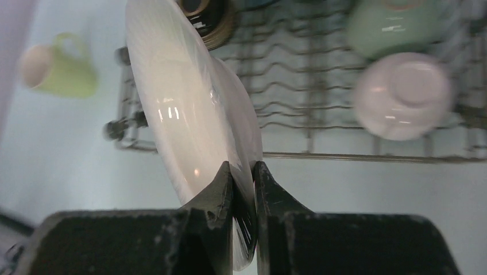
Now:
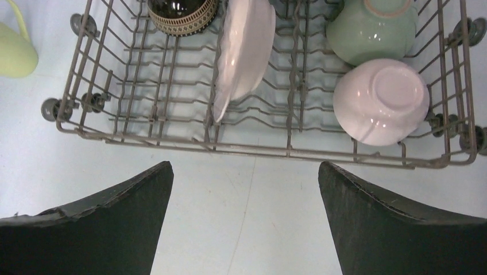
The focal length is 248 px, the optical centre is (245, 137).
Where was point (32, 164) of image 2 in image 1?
[101, 172]
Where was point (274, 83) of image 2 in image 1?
[295, 85]
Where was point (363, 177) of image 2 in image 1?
[389, 172]
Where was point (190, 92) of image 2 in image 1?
hidden
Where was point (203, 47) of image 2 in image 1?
[227, 58]
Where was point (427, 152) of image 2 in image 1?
[456, 144]
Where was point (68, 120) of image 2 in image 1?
[122, 139]
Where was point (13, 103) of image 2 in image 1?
[82, 123]
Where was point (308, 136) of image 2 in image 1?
[329, 134]
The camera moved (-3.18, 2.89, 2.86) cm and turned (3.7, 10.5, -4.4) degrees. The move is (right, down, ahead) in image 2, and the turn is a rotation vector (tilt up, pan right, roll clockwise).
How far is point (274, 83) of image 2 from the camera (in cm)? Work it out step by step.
Match in image 1: (295, 85)
Lens distortion: small
Without the rotation = (295, 85) rotated by (-3.7, -10.5, 4.4) degrees = (252, 105)
Shift in x = 252 - 274 = -22 px
Pixels from centre = 252 - 245 = 7 px
Depth = (focal length × move right - pixels from centre × move ahead) / shift = (248 × (-3.18) - 7 × 2.86) / (-22) = (-788.64 - 20.02) / (-22) = -808.66 / (-22) = 36.8 cm
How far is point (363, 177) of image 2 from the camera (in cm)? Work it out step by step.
Match in image 1: (389, 172)
Lens distortion: small
Without the rotation = (389, 172) rotated by (-3.7, -10.5, 4.4) degrees = (331, 194)
Shift in x = 331 - 363 = -32 px
Pixels from centre = 331 - 245 = 86 px
Depth = (focal length × move right - pixels from centre × move ahead) / shift = (248 × (-3.18) - 86 × 2.86) / (-32) = (-788.64 - 245.96) / (-32) = -1034.6 / (-32) = 32.3 cm
